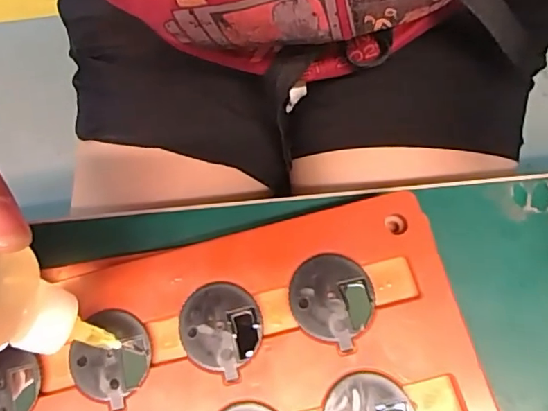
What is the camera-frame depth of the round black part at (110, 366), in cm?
17.8
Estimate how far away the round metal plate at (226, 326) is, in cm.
17.8
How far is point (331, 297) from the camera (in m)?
0.17
